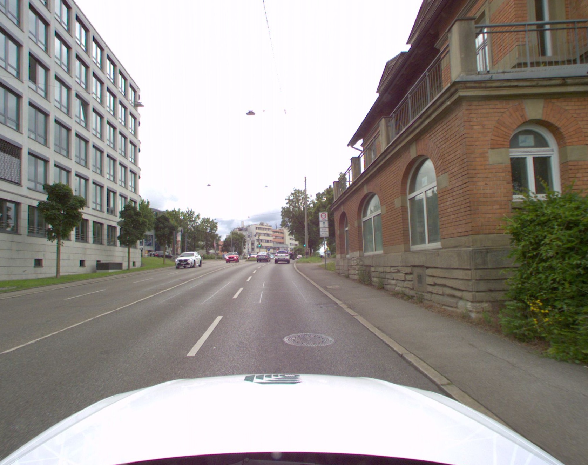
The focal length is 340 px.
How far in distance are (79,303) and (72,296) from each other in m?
2.09

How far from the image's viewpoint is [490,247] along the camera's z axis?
22.1 ft

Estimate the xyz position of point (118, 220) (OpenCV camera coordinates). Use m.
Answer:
(-18.50, -1.26, 34.30)

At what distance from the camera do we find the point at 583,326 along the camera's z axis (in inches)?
170

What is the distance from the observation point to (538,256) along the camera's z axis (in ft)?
18.7

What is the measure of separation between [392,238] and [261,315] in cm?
534

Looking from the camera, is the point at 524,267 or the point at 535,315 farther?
the point at 524,267

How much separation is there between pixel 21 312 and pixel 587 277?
11989 millimetres

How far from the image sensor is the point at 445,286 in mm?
7721

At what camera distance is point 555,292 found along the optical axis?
192 inches

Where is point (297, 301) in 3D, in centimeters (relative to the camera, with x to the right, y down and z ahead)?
(7, 201, 999)

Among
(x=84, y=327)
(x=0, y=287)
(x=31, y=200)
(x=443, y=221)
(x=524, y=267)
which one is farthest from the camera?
(x=31, y=200)

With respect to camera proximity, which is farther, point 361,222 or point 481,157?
point 361,222

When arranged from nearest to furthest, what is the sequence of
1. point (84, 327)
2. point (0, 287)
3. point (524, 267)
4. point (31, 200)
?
point (524, 267), point (84, 327), point (0, 287), point (31, 200)

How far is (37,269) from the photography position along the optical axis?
21.7m

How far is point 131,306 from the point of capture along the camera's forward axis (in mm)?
9279

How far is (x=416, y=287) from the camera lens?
9.04 m

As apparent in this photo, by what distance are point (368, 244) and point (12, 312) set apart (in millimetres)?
12660

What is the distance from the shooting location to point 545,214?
5203 mm

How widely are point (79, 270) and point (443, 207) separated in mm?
28473

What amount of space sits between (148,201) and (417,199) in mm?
73749

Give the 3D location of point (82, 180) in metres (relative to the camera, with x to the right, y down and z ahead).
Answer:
(-18.81, -4.50, 28.85)

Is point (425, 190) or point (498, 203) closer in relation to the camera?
point (498, 203)
